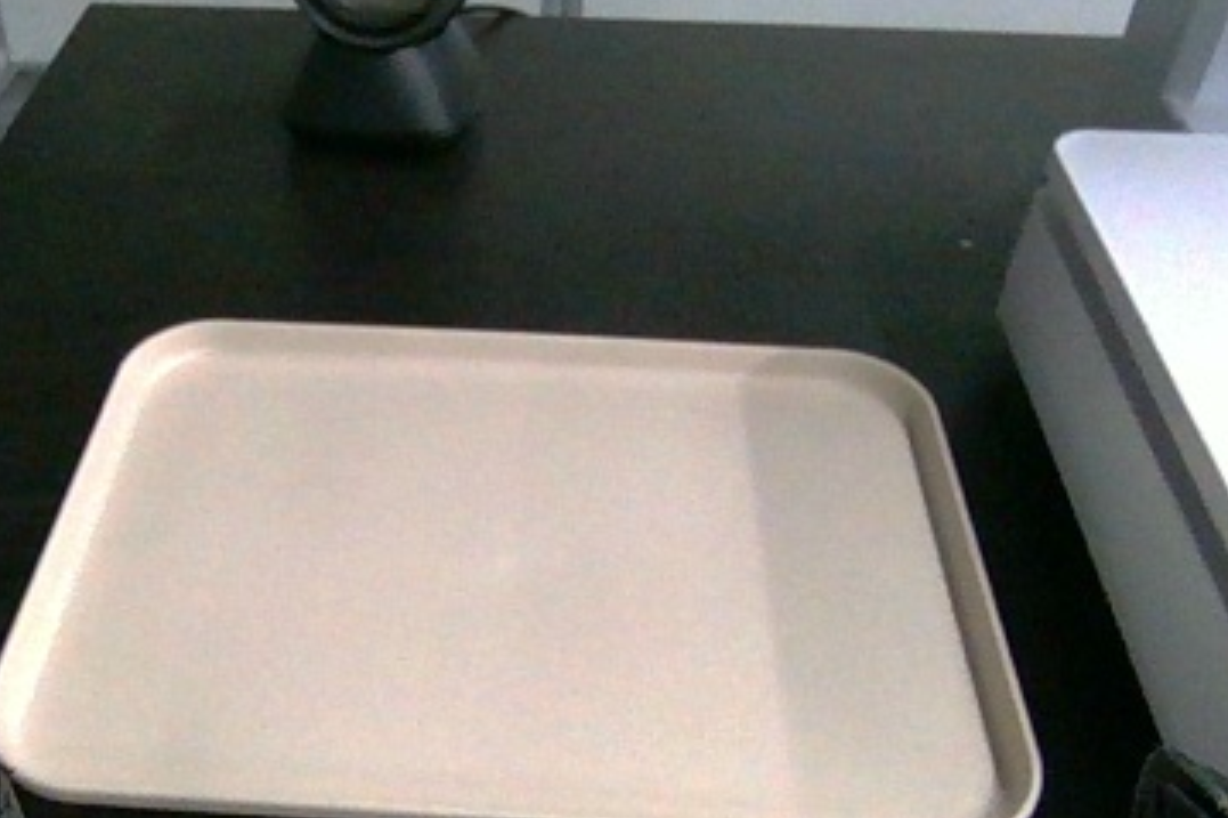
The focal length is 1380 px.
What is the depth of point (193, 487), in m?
0.487
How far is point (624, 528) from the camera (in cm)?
47.0
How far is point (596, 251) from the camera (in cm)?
59.8
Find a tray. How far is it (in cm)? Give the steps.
Location: (391, 576)
Edge pixels: (47, 548), (992, 614)
Apparent size = sqrt((992 - 47)**2 + (614 - 548)**2) = 947 px
Physical size ~ 30.3 cm
Distance from the camera = focal length * physical size / apparent size = 1380 * 30.3 / 947 = 44.2 cm
